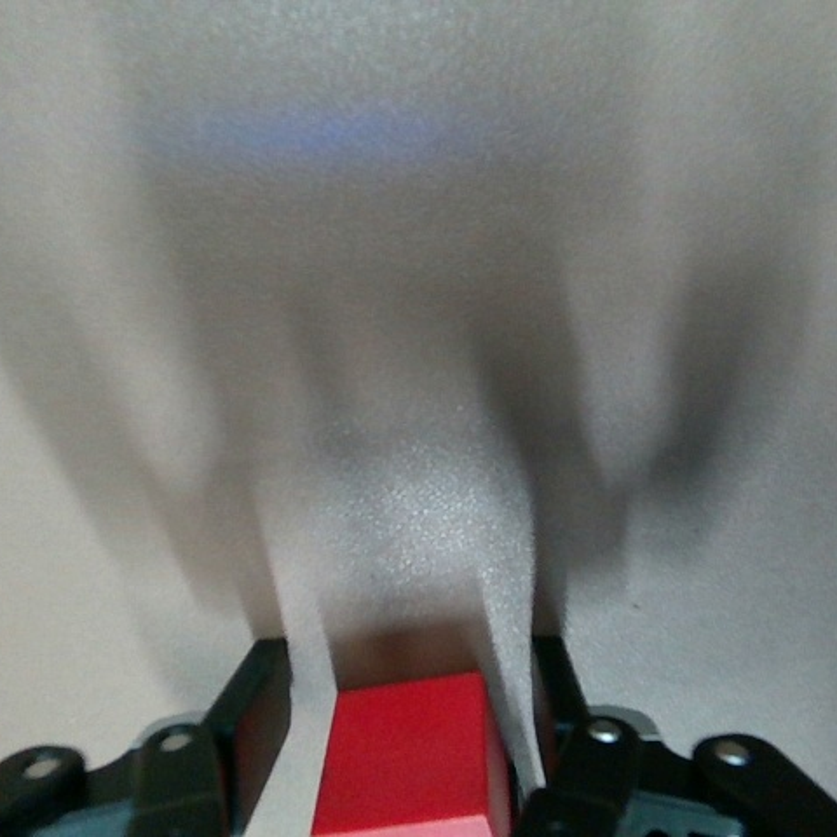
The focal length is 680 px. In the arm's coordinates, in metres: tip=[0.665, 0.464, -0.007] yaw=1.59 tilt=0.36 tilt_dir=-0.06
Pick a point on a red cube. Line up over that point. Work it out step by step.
Red cube: at (415, 762)
Where the gripper would land: (407, 666)
Gap right in the picture ≈ 0.004 m
Gap up in the picture ≈ 0.004 m
Picture right, in the arm's axes = (cos(yaw), sin(yaw)) = (cos(1.59), sin(1.59)) = (-0.019, 1.000)
Picture up, in the arm's axes = (-sin(yaw), cos(yaw)) = (-1.000, -0.019)
Move = gap right · picture right + gap up · picture up = 0.004 · (-0.019, 1.000) + 0.004 · (-1.000, -0.019) = (-0.004, 0.004) m
Target = tip + move = (0.665, 0.464) + (-0.004, 0.004) = (0.661, 0.468) m
Length of the move = √((-0.004)² + 0.004²) = 0.006 m
Lined up to begin with (within 0.02 m)? 0.006 < 0.02, so yes
